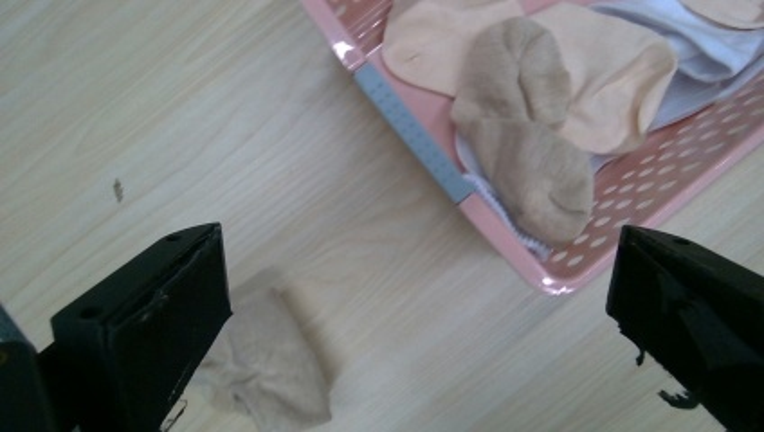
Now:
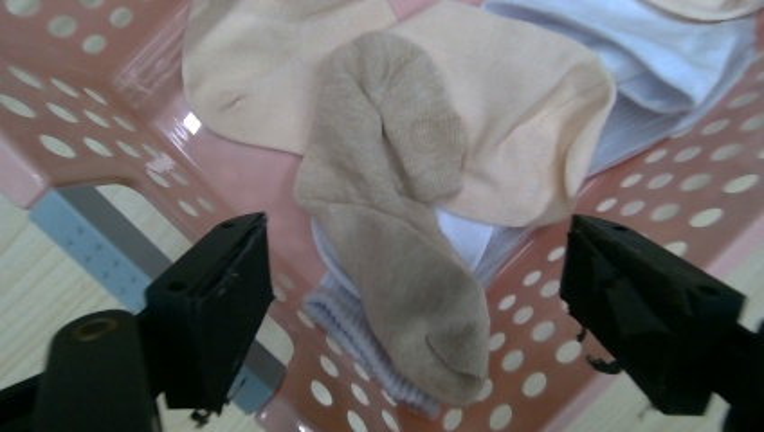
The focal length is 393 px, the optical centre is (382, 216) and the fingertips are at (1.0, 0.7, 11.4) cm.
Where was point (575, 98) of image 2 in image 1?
[648, 69]
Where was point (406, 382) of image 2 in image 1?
[526, 235]
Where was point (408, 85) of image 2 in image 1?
[537, 50]
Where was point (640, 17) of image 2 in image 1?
[696, 23]
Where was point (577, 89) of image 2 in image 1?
[649, 63]
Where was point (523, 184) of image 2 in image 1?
[608, 123]
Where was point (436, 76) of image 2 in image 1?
[556, 46]
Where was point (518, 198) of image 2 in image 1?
[604, 133]
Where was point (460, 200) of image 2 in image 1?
[562, 131]
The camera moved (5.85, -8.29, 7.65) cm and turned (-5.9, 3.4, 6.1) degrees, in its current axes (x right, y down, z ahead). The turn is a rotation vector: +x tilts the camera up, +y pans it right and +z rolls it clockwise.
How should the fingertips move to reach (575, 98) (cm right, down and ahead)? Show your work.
Same point in image 1: (648, 69)
Lens distortion: small
Corrected for the turn = (648, 69) rotated by (5.9, -3.4, -6.1) degrees = (608, 0)
Shift in y = 0 - 98 = -98 px
Pixels from centre = 0 - 216 = -216 px
Depth = (focal length * move down - pixels from centre * move ahead) / shift = (393 * (-8.29) - (-216) * 7.65) / (-98) = (-3257.97 - (-1652.4)) / (-98) = -1605.57 / (-98) = 16.4 cm
Right of the camera: about 8.2 cm
Down from the camera: about -5.0 cm
From the fingertips = (right, down, depth) - fingertips = (8.2, -5.0, 16.4) - (1.0, 0.7, 11.4) = (7.2, -5.7, 5.0) cm
If I closed now, would that point be between the fingertips? no
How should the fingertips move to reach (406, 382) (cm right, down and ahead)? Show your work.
Same point in image 1: (526, 235)
Lens distortion: small
Corrected for the turn = (526, 235) rotated by (5.9, -3.4, -6.1) degrees = (499, 181)
Shift in y = 181 - 382 = -201 px
Pixels from centre = 181 - 216 = -35 px
Depth = (focal length * move down - pixels from centre * move ahead) / shift = (393 * (-8.29) - (-35) * 7.65) / (-201) = (-3257.97 - (-267.75)) / (-201) = -2990.22 / (-201) = 14.9 cm
Right of the camera = (x - centre x) * depth / focal length = (406 - 382) * 14.9 / 393 = 0.9 cm
Down from the camera = (y - centre y) * depth / focal length = (382 - 216) * 14.9 / 393 = 6.3 cm
From the fingertips = (right, down, depth) - fingertips = (0.9, 6.3, 14.9) - (1.0, 0.7, 11.4) = (-0.1, 5.6, 3.5) cm
If I closed now, would that point be between the fingertips? no
